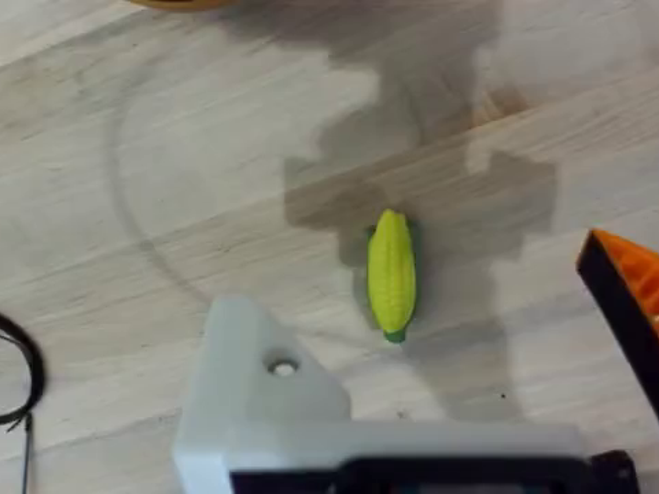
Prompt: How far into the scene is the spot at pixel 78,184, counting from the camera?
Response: The camera is 0.364 metres from the spot at pixel 78,184.

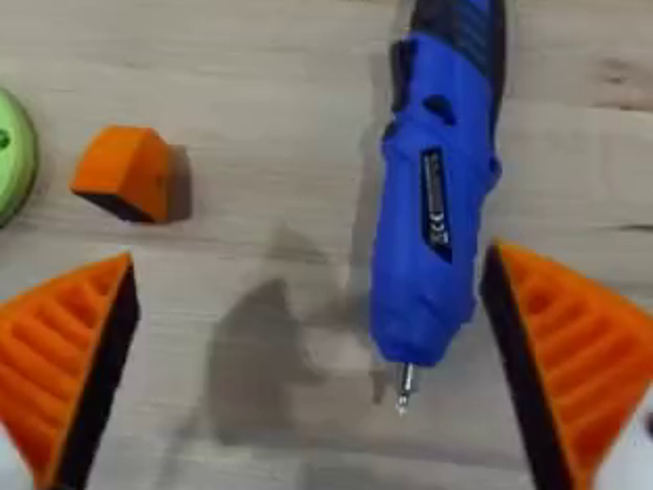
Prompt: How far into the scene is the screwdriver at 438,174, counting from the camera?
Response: The camera is 0.342 metres from the screwdriver at 438,174.

